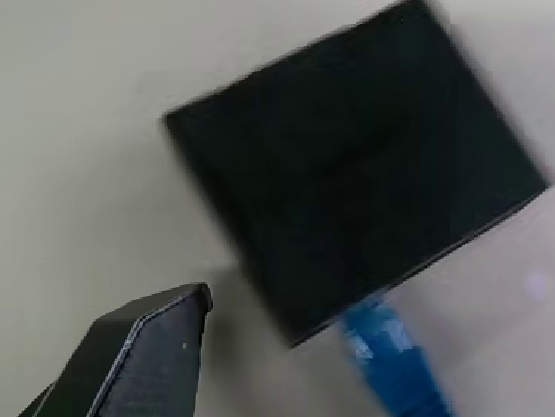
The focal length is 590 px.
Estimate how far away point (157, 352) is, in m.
0.08
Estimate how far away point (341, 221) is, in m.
0.10
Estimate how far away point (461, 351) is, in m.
0.11
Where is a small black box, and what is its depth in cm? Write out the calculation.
Pixel: (353, 167)
Endpoints: (292, 55), (421, 268)
Size in the image = √((421 - 292)² + (268 - 55)²) = 249 px
Real size ≈ 4.6 cm
Depth = focal length · real size / size in the image = 590 · 4.6 / 249 = 10.9 cm
